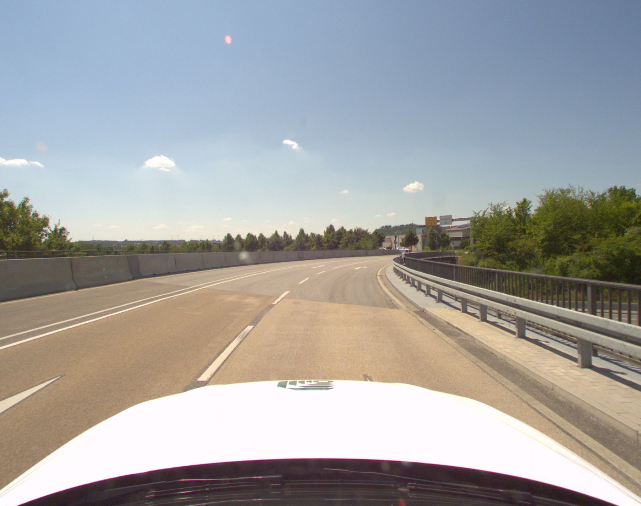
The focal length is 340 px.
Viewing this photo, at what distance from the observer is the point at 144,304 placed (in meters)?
9.40

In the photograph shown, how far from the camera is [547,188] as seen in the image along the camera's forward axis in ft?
181

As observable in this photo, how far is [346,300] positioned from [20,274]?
411 inches

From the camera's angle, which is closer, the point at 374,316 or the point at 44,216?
the point at 374,316

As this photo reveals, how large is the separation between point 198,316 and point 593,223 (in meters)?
59.6

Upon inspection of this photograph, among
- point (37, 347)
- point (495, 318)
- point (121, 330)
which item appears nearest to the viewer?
point (37, 347)

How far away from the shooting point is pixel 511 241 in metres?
55.9

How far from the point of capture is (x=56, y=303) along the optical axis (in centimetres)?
938

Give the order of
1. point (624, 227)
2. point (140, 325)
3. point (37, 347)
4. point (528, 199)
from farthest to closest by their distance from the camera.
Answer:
point (528, 199)
point (624, 227)
point (140, 325)
point (37, 347)

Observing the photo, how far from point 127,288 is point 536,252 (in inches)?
2222

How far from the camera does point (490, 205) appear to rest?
6202 centimetres

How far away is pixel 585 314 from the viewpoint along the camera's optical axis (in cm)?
446

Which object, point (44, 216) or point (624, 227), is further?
point (624, 227)

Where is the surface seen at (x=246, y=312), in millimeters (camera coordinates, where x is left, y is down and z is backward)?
(1864, 1469, -8494)

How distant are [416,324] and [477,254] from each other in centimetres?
6317

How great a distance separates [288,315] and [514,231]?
62.5m

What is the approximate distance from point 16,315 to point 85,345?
3.90 m

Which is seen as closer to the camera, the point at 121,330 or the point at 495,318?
the point at 121,330

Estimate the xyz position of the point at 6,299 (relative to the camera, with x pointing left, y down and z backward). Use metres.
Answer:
(9.44, 1.38, -9.76)

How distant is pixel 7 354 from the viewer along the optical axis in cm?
472

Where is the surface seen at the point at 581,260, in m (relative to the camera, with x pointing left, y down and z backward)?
(-34.14, 0.95, -47.57)

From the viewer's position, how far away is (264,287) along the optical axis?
1406cm

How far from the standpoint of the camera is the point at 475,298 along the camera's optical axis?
278 inches
